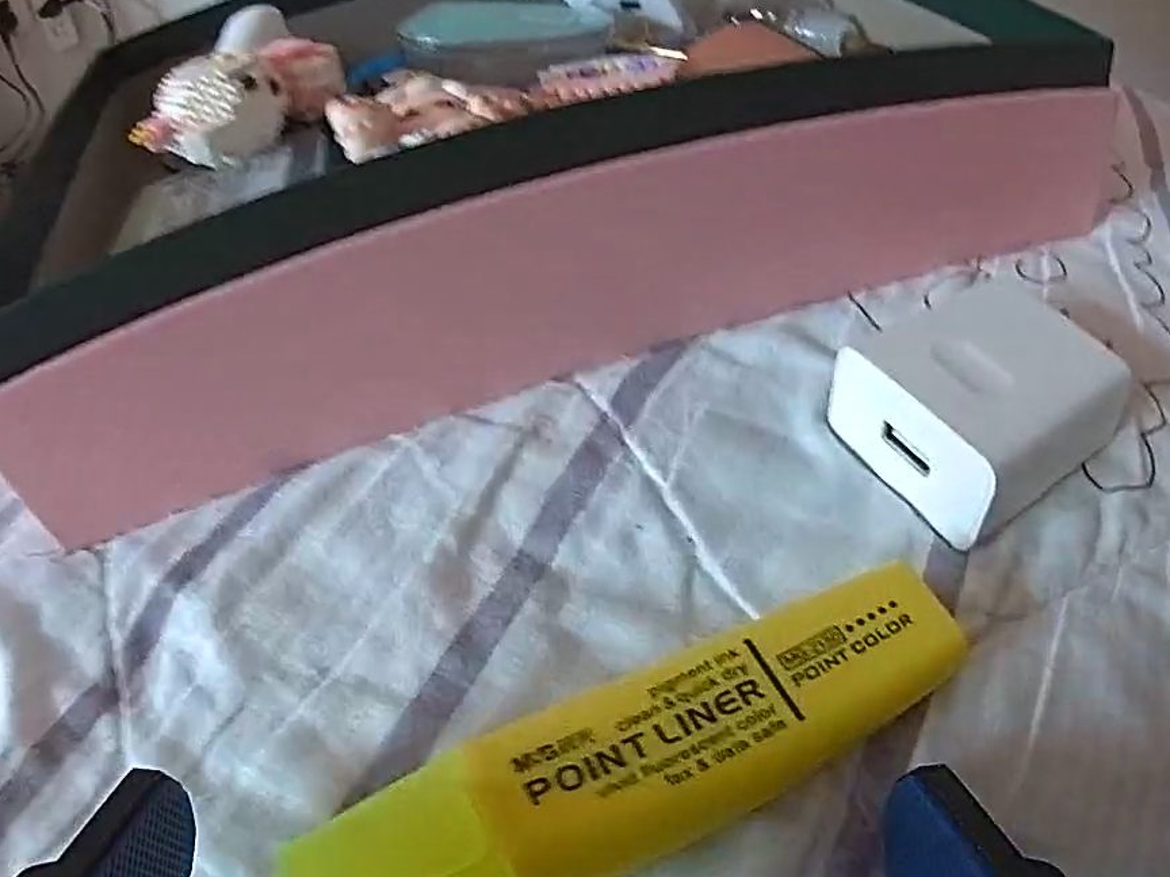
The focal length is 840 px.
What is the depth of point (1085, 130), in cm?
15.5
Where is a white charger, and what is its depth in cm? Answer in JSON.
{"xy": [982, 398], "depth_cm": 12.4}
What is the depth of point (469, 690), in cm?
12.5
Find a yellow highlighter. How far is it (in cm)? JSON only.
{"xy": [546, 807], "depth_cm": 9.8}
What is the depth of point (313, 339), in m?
0.145
